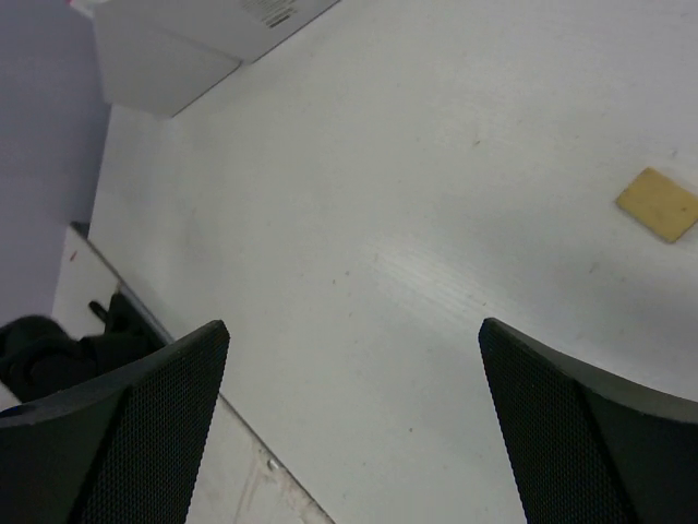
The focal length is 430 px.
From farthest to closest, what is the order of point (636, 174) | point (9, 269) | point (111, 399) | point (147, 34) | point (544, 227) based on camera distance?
point (9, 269), point (147, 34), point (544, 227), point (636, 174), point (111, 399)

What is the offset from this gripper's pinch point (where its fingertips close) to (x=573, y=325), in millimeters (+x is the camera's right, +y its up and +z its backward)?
(120, -13, -85)

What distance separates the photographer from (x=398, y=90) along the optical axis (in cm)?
30.4

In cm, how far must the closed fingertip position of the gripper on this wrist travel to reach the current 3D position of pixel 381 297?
16.5

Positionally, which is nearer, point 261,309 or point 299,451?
point 299,451

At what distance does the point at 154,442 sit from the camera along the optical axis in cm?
9.8

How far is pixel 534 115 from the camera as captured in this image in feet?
0.806

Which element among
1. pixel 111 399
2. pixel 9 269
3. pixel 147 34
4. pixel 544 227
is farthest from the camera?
pixel 9 269

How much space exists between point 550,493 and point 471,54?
0.839ft

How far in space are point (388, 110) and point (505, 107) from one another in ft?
0.283

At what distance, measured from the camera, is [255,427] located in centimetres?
40.4

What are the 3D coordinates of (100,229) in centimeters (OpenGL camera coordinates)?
(-37.5, 5.7, -62.1)

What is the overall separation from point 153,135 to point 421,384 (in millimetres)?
446

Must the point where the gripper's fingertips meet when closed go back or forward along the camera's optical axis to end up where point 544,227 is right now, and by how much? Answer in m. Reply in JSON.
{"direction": "forward", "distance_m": 0.093}

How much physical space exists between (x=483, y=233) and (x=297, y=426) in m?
0.229

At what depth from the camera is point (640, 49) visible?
214mm

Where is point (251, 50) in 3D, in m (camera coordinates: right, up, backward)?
(-0.096, 0.196, -0.383)

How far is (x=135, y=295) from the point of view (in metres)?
0.553

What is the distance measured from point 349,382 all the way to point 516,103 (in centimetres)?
22.6

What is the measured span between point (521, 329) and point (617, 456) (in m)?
0.186

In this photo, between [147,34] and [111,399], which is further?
[147,34]

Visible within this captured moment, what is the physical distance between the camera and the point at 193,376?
0.395 ft

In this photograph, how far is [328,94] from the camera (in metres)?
0.345

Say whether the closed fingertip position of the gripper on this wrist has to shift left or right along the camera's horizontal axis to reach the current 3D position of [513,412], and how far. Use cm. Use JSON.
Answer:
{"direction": "right", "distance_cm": 4.5}

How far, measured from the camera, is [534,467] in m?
0.107

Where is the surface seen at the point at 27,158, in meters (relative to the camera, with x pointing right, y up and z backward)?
(-0.459, 0.153, -0.590)

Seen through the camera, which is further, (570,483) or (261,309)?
(261,309)
